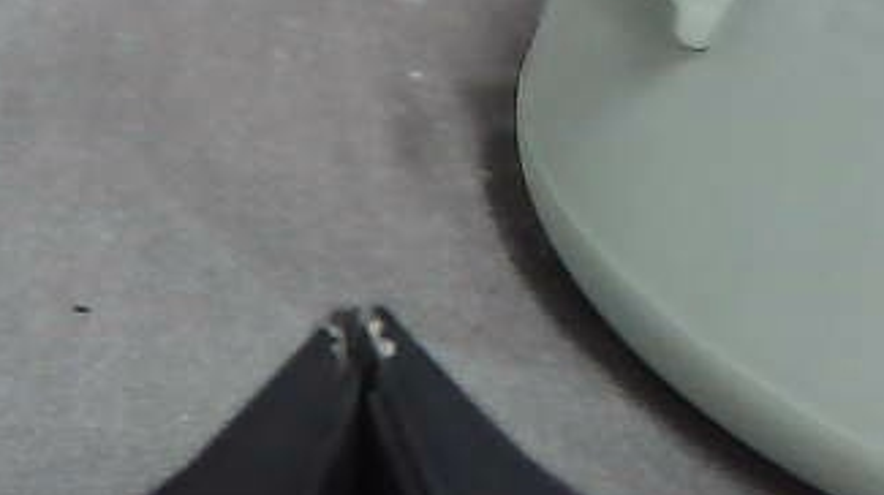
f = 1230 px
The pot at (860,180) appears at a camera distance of 25 cm.
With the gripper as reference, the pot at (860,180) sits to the right.
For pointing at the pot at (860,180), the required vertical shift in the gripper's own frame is down.
